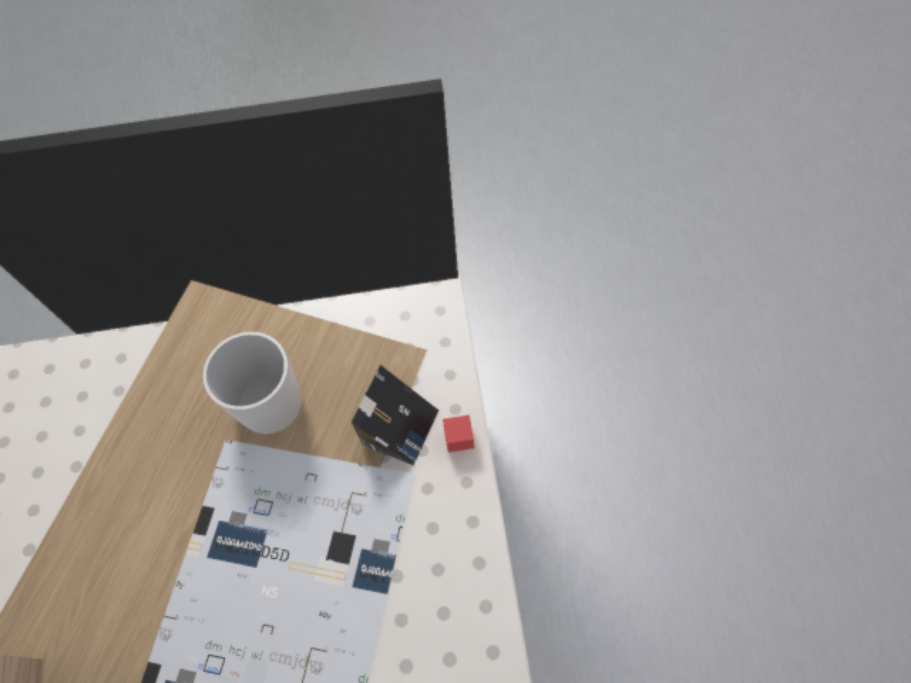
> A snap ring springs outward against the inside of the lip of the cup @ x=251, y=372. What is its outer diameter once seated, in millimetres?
78 millimeters
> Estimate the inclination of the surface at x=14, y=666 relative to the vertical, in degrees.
0°
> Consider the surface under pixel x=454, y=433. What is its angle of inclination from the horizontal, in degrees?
0°
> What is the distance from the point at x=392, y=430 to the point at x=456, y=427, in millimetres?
66 millimeters
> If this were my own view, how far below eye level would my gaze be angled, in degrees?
64°
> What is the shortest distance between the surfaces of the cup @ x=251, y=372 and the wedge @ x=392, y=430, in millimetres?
75 millimeters
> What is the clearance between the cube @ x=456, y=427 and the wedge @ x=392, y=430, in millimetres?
13 millimeters
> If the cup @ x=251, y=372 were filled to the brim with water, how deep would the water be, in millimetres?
88 millimeters
